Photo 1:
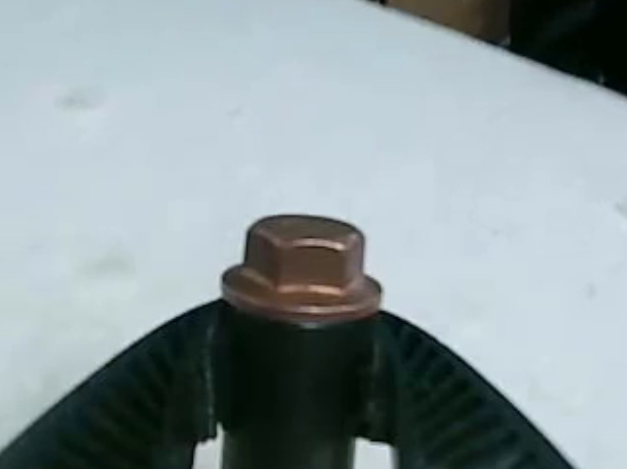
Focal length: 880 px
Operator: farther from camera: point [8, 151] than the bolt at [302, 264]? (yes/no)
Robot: yes
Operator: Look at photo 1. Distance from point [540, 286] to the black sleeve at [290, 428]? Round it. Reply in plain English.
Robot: Around 0.22 m, point to point.
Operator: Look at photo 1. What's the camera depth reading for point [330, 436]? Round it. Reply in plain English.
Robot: Depth: 0.12 m.
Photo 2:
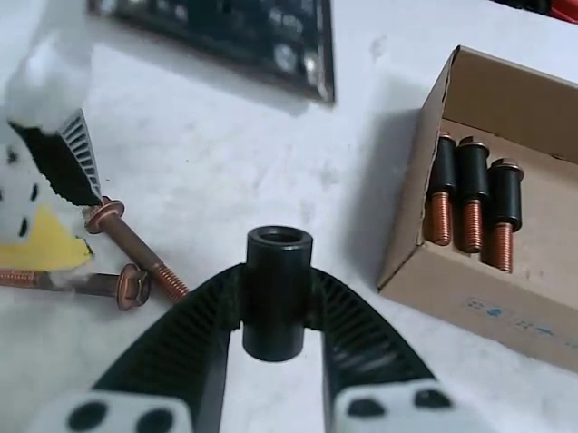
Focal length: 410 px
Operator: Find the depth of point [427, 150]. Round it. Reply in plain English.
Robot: About 0.21 m.
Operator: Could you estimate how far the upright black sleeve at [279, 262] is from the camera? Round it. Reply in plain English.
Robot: The camera is 0.12 m from the upright black sleeve at [279, 262].
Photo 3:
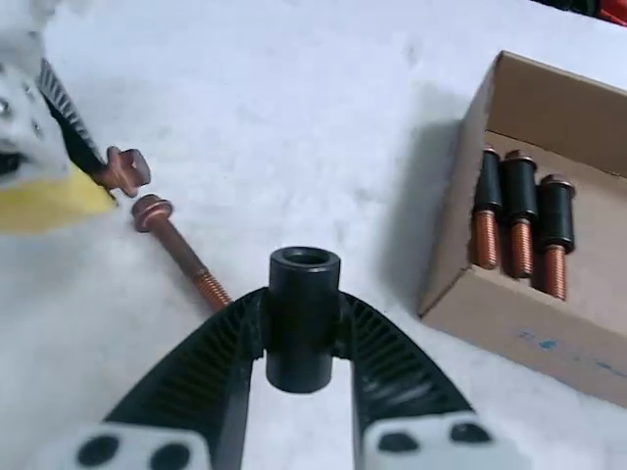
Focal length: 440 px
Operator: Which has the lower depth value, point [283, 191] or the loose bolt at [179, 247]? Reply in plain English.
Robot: the loose bolt at [179, 247]
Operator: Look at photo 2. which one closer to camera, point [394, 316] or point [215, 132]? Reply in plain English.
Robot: Point [394, 316] is closer.
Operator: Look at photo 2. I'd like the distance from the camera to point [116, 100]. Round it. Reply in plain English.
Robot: That's 0.25 m.
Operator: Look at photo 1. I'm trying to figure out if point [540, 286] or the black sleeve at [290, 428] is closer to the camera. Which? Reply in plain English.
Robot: The black sleeve at [290, 428] is the nearer one.
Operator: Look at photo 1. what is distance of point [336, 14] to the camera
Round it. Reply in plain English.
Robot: Somewhere near 0.51 m.
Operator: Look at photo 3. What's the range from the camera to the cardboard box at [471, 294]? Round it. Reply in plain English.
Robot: 0.17 m or so.
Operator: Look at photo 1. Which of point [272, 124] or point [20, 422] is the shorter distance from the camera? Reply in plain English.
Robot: Point [20, 422] is nearer the lens.
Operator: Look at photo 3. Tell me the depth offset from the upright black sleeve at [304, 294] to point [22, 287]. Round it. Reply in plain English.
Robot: Around 0.07 m, I think.
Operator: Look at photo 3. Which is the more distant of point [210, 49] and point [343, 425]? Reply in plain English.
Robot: The farther one is point [210, 49].
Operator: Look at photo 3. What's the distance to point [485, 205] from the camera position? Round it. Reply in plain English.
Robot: Depth: 0.22 m.
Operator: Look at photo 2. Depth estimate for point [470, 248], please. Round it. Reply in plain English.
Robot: I'd say 0.21 m.
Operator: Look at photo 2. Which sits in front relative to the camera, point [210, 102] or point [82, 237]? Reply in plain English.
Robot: That's point [82, 237].
